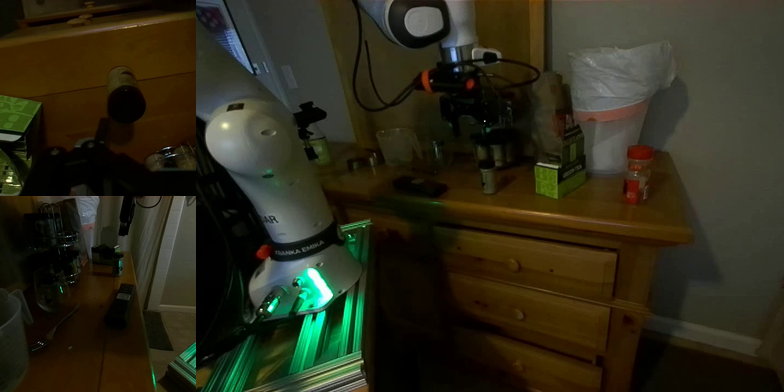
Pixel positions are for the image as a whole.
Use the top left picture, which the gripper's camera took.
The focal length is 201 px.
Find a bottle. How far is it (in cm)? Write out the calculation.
Pixel: (125, 95)
Edge pixels: (108, 95), (142, 95)
Apparent span = 142 - 108 = 34 px
Physical span ~ 4.1 cm
Depth = focal length * physical span / apparent span = 201 * 4.1 / 34 = 24.2 cm
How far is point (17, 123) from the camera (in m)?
0.26
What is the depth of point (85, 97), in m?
0.32
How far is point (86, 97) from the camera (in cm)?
32.5
